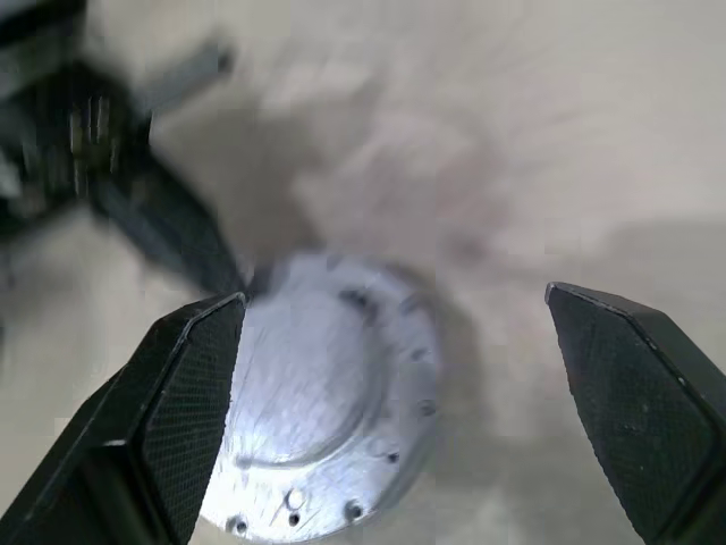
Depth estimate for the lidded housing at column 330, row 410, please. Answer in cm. 14.0cm
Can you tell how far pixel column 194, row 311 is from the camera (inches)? 3.2in
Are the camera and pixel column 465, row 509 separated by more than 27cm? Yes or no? No
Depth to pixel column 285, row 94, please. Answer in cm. 26.2cm
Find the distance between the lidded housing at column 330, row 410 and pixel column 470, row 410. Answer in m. 0.052m
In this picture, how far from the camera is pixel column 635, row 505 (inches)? 2.7in
